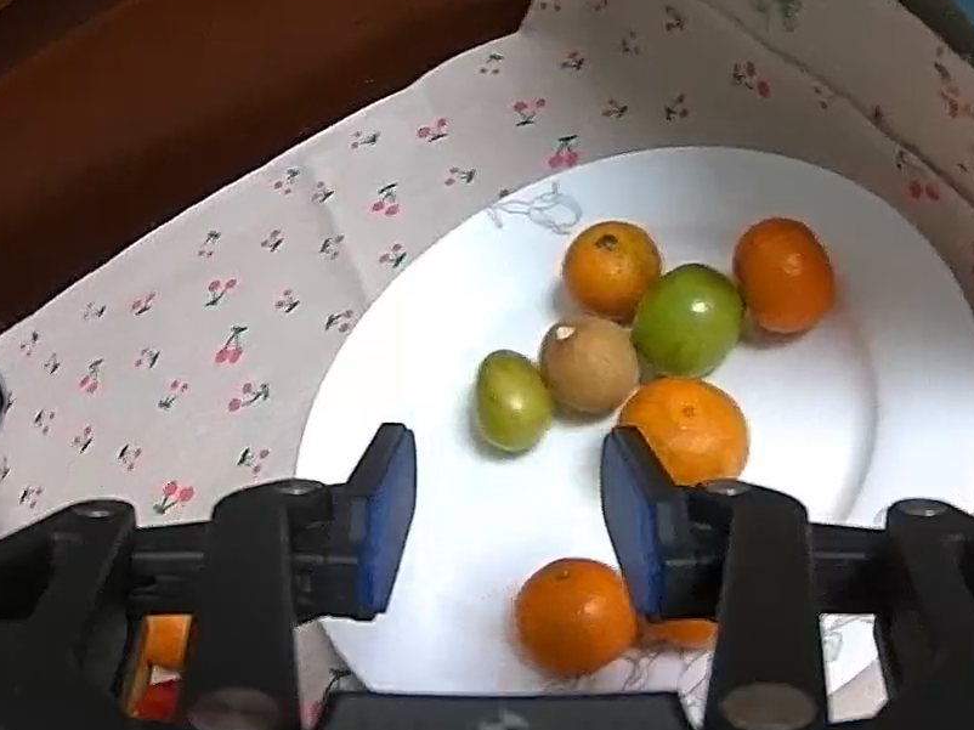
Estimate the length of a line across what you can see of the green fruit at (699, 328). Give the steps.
True size: about 2.9 cm
Edge pixels: (645, 294), (731, 348)
Apparent size = sqrt((731 - 645)^2 + (348 - 294)^2) = 102 px
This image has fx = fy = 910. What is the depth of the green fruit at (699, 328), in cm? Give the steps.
Distance from the camera = focal length * true size / apparent size = 910 * 2.9 / 102 = 25.9 cm
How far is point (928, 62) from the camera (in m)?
0.213
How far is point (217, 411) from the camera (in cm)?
33.0
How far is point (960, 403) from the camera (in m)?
0.209
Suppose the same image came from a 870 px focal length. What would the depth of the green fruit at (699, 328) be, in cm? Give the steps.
Distance from the camera = focal length * true size / apparent size = 870 * 2.9 / 102 = 24.7 cm
